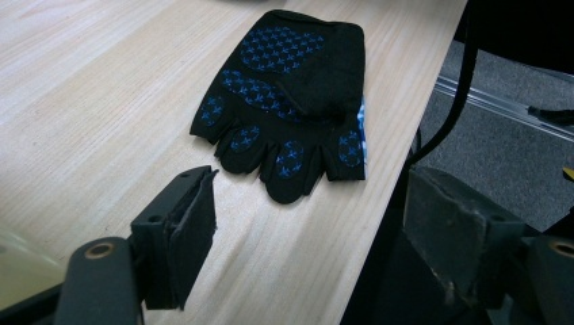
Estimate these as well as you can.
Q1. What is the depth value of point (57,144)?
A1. About 5.8 in

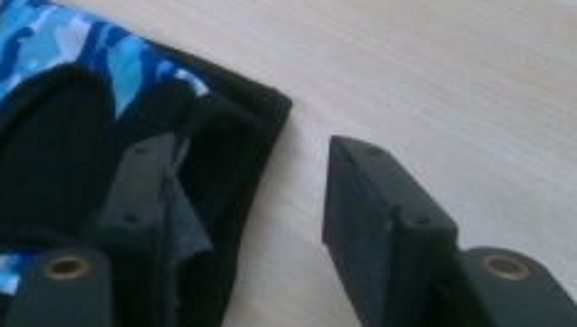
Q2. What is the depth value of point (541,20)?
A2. About 6.3 in

